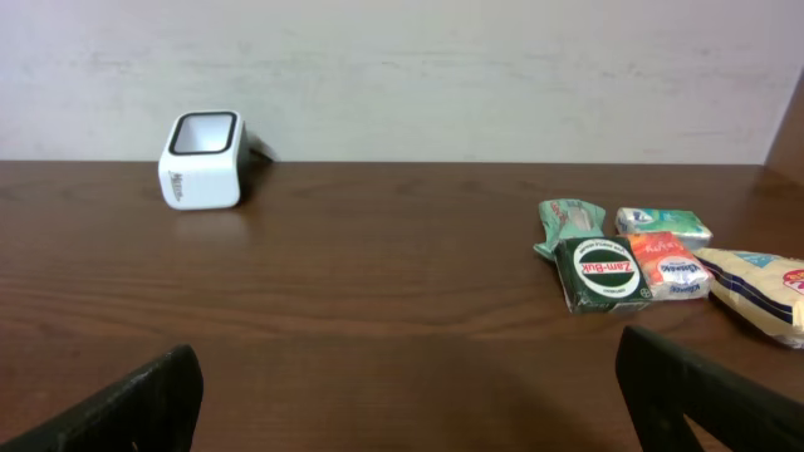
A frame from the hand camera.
How far is the dark green Zam-Buk pack from where the fingertips are? A rough figure will do.

roughly 29 cm

Compute the distance along the gripper's forward axis from the finger tips to the teal packet @ 573,217. A rough figure will do.

About 31 cm along the axis.

right shift needed to reach the teal packet @ 573,217?

Yes.

